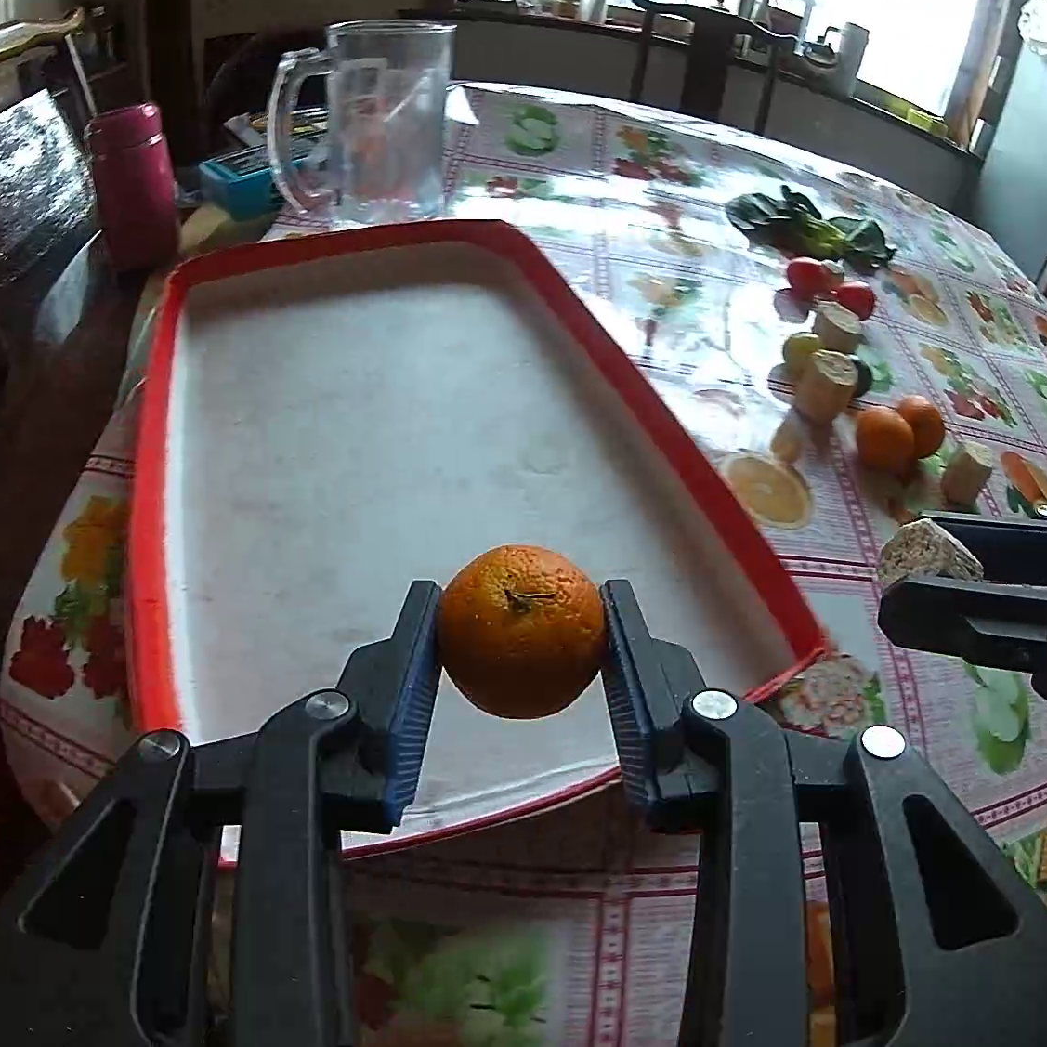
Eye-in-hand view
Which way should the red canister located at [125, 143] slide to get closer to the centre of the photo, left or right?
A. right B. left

A

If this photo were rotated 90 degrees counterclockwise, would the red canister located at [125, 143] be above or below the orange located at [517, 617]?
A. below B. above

A

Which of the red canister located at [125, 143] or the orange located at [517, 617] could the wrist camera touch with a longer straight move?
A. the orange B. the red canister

B

